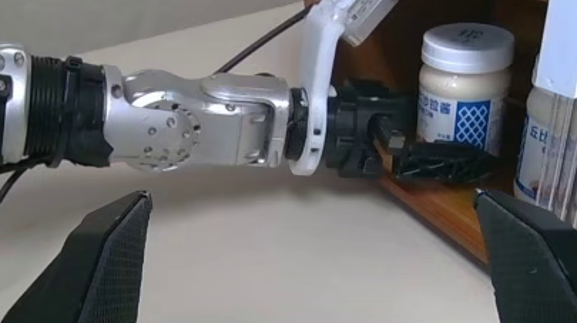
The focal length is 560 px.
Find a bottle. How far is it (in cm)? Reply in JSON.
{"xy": [466, 57], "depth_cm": 32.0}
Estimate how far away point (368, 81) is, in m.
0.36
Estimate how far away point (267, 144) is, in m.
0.34
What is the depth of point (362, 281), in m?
0.33
